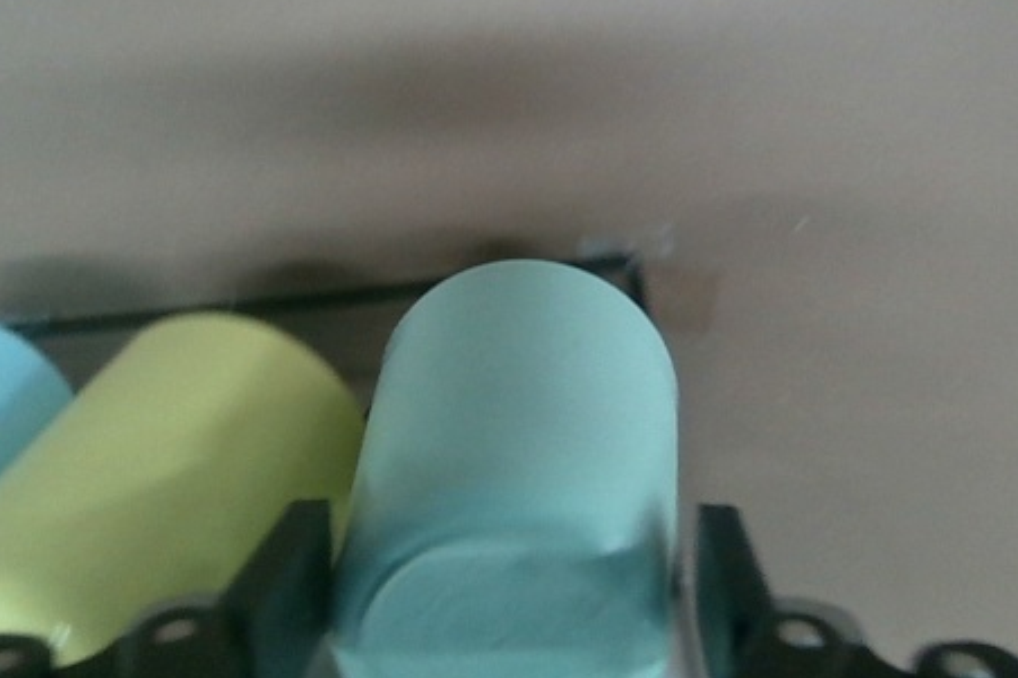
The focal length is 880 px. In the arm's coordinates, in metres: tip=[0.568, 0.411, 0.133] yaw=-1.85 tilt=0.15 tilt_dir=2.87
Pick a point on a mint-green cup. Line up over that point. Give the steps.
Mint-green cup: at (505, 589)
Where the gripper would land: (520, 543)
Offset right in the picture ≈ -0.001 m
Offset up in the picture ≈ 0.009 m (measured in the arm's xy plane; from this camera angle, the point appears below the landing spot)
Picture right, in the arm's axes = (cos(yaw), sin(yaw)) = (cos(-1.85), sin(-1.85)) = (-0.276, -0.961)
Picture up, in the arm's axes = (-sin(yaw), cos(yaw)) = (0.961, -0.276)
Move = offset right · picture right + offset up · picture up = -0.001 · (-0.276, -0.961) + 0.009 · (0.961, -0.276) = (0.009, -0.002) m
New position = tip + move = (0.568, 0.411) + (0.009, -0.002) = (0.577, 0.409) m
Distance to move = √(0.009² + (-0.002)²) = 0.009 m
Already lined up (within 0.02 m)? 0.009 < 0.02, so yes
